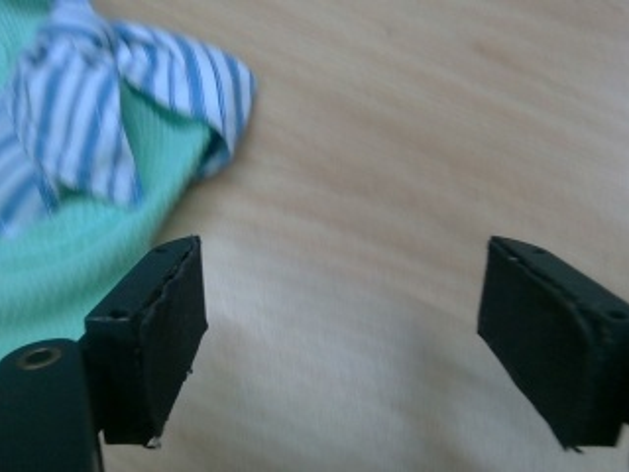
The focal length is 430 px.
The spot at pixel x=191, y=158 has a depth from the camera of 13.2cm.
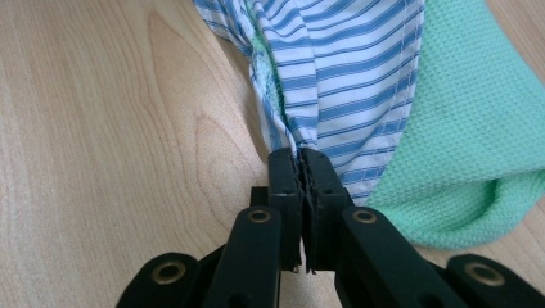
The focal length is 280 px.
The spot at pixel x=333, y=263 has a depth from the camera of 7.5cm.
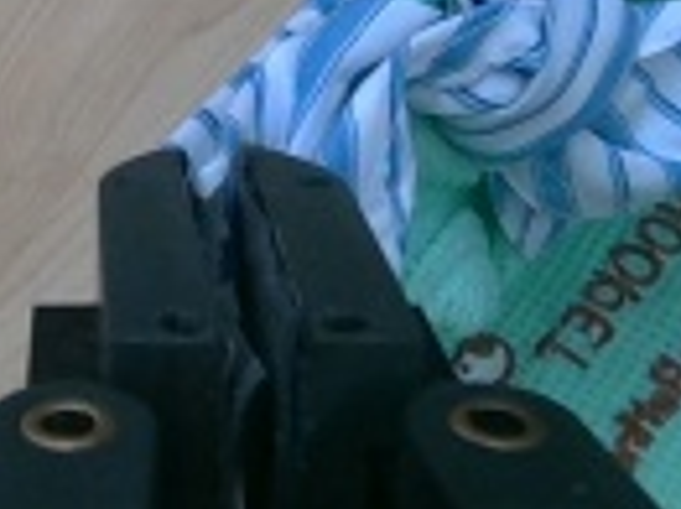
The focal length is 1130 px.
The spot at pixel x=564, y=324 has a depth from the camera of 22.3cm.
